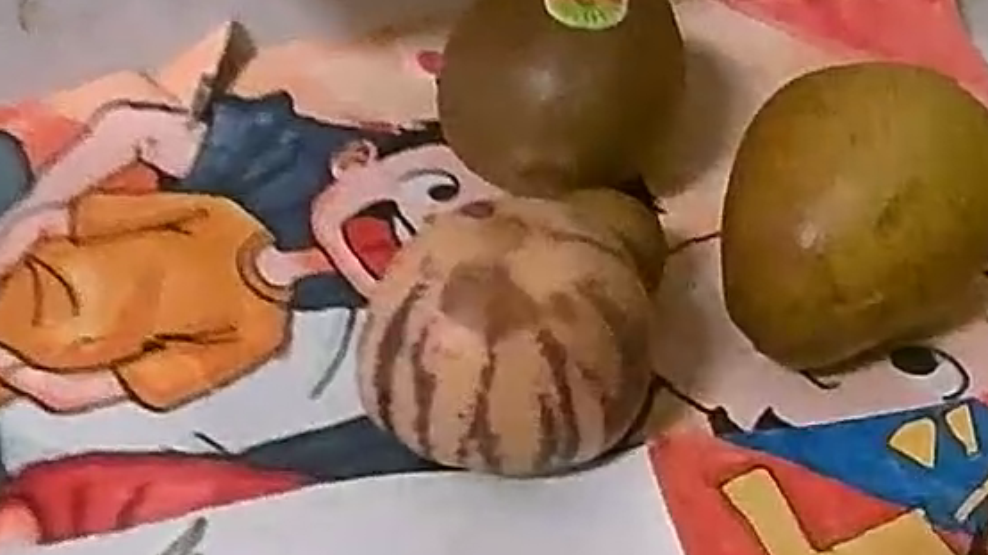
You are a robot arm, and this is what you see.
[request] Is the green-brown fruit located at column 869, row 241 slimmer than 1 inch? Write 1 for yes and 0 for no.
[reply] 0
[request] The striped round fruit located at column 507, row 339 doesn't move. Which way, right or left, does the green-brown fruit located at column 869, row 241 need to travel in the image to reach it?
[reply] Left
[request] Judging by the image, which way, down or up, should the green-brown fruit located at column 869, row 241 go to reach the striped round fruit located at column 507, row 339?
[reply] Down
